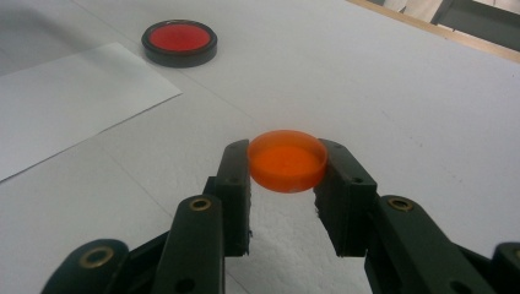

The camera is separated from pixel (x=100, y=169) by 16.0 cm.
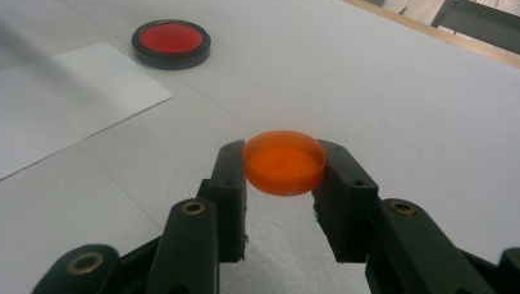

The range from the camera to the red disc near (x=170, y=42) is 24.3 cm.
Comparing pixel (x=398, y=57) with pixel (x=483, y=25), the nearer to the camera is pixel (x=398, y=57).
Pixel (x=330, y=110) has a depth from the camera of 22.6 cm.
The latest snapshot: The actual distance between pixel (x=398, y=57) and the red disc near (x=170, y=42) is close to 23.4 cm.
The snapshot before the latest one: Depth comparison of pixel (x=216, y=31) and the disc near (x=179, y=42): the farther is pixel (x=216, y=31).
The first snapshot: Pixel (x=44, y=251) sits 12.7 cm from the camera.
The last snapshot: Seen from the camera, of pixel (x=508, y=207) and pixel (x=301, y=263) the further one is pixel (x=508, y=207).
